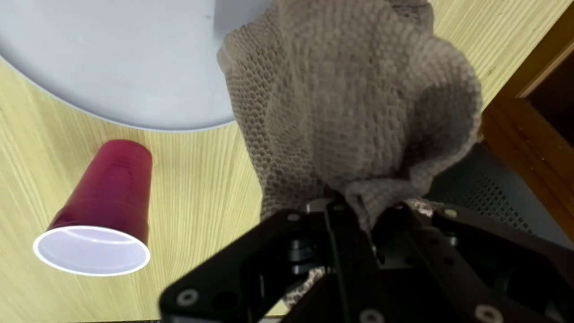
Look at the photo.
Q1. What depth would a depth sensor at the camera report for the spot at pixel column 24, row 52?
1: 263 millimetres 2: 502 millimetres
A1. 1: 263 millimetres

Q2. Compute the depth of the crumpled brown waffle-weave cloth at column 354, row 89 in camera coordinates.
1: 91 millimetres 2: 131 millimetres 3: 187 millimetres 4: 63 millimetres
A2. 2: 131 millimetres

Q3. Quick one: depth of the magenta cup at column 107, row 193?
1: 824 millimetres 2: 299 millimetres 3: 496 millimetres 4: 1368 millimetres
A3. 2: 299 millimetres

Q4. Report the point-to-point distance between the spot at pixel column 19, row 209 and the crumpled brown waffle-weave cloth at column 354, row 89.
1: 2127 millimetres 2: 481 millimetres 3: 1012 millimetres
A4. 2: 481 millimetres

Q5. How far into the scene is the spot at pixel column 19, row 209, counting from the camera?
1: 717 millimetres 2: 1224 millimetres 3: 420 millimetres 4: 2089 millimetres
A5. 3: 420 millimetres

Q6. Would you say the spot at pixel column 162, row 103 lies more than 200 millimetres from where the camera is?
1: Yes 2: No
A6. 1: Yes

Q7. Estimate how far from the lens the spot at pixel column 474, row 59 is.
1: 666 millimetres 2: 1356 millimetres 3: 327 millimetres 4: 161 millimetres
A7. 3: 327 millimetres

